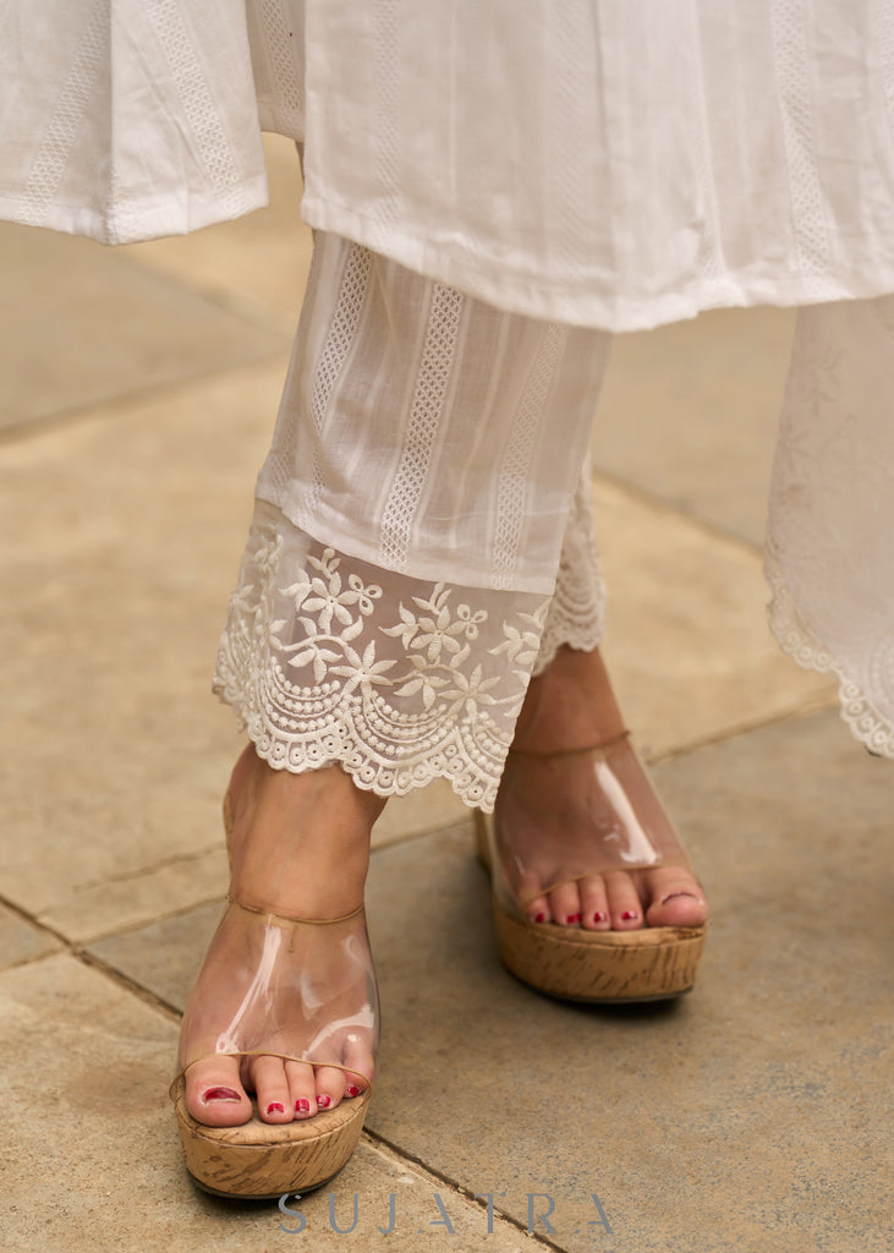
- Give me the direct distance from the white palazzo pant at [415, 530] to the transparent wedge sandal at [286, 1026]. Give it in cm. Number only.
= 25
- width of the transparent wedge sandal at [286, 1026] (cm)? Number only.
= 10
